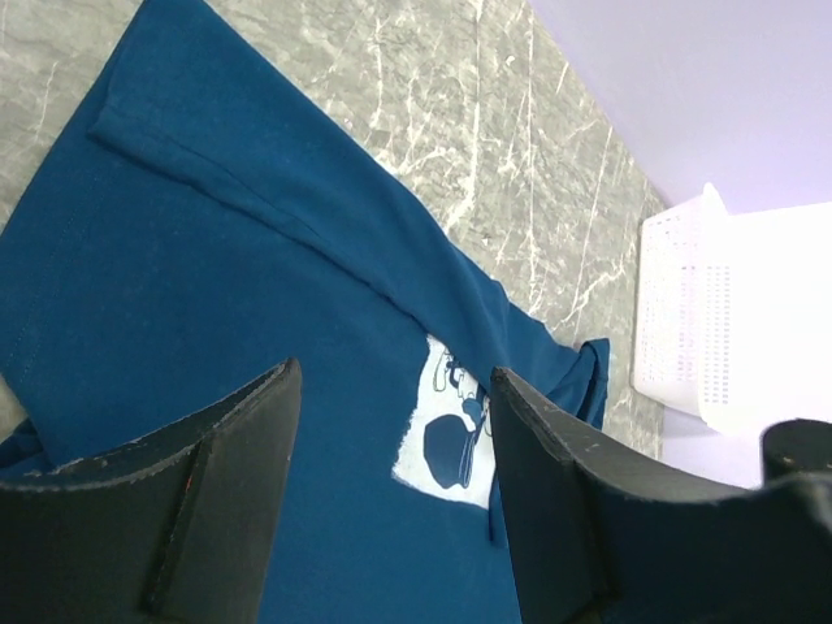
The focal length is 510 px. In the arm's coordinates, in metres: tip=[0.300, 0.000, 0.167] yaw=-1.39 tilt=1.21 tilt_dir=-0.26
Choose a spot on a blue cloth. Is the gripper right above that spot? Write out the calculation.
Blue cloth: at (203, 234)
Going straight down, the gripper lands at: (172, 374)
Error right in the image ≈ 0.010 m
Error up in the image ≈ 0.072 m
Image right, in the arm's axes = (cos(yaw), sin(yaw)) = (cos(-1.39), sin(-1.39)) = (0.180, -0.984)
Image up, in the arm's axes = (-sin(yaw), cos(yaw)) = (0.984, 0.180)
Move = error right * image right + error up * image up = 0.010 * (0.180, -0.984) + 0.072 * (0.984, 0.180) = (0.073, 0.003) m
Target = tip + move = (0.300, 0.000) + (0.073, 0.003) = (0.373, 0.003) m
Length of the move = sqrt(0.073^2 + 0.003^2) = 0.073 m
Lined up (within 0.02 m)? 0.073 >= 0.02, so no
